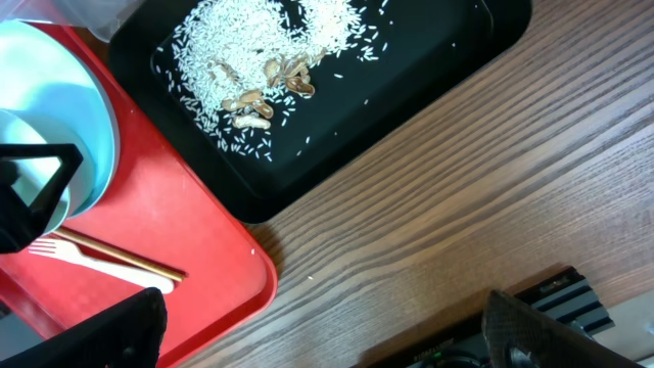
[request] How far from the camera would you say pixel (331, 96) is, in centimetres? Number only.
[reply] 28.3
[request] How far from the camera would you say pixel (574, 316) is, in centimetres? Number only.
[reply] 30.4
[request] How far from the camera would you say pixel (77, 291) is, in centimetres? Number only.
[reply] 38.2
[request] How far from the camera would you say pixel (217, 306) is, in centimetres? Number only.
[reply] 36.3
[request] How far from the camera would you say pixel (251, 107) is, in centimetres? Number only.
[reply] 29.3
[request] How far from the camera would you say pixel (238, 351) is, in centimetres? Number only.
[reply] 38.3
